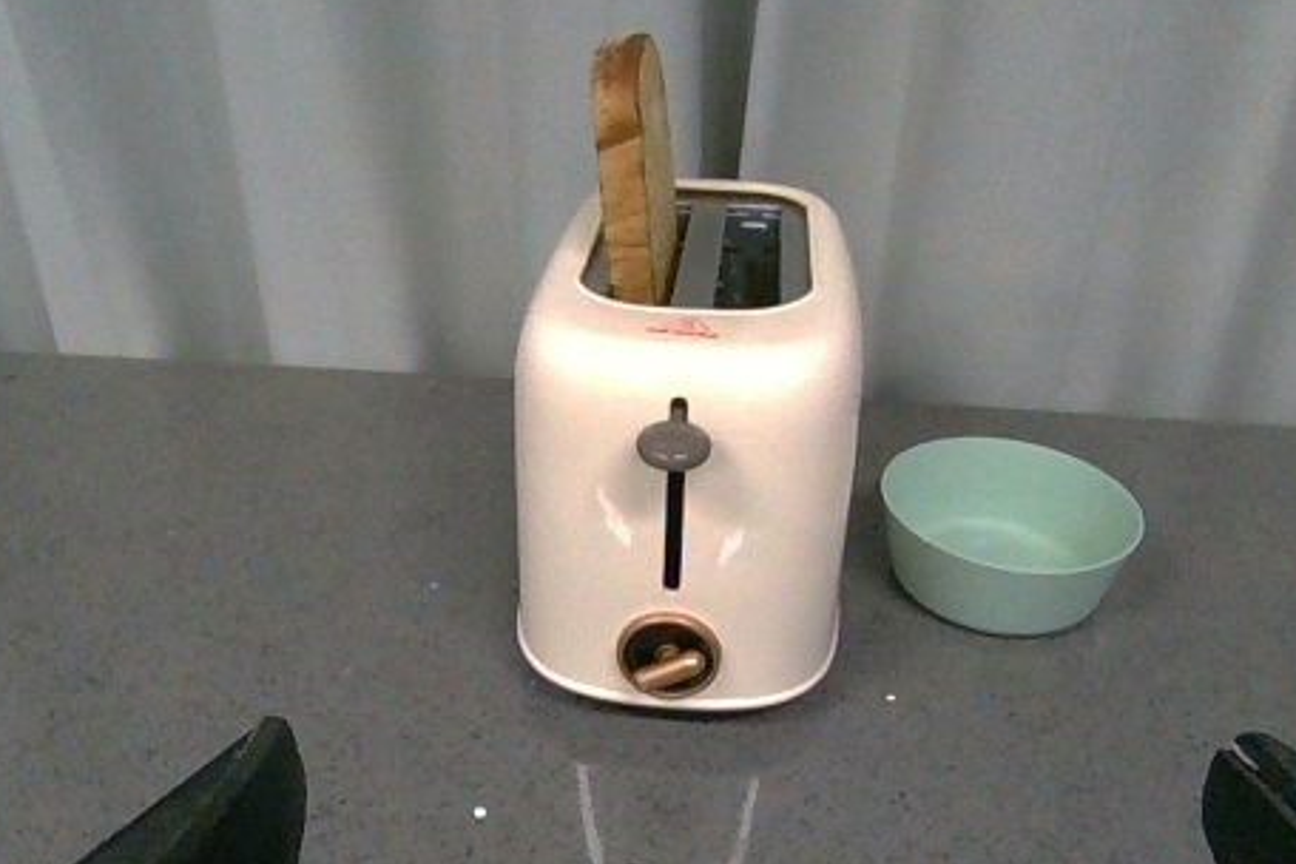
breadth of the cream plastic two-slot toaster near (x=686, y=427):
121 mm
